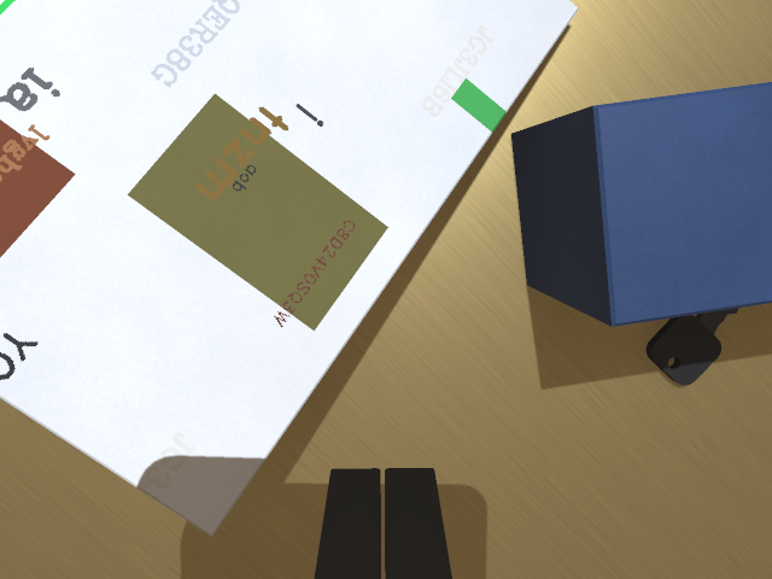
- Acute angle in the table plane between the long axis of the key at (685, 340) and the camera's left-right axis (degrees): 48°
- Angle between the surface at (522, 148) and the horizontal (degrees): 90°
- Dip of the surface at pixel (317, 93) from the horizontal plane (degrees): 20°
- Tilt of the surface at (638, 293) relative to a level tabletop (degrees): 0°
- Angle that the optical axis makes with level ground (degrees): 81°
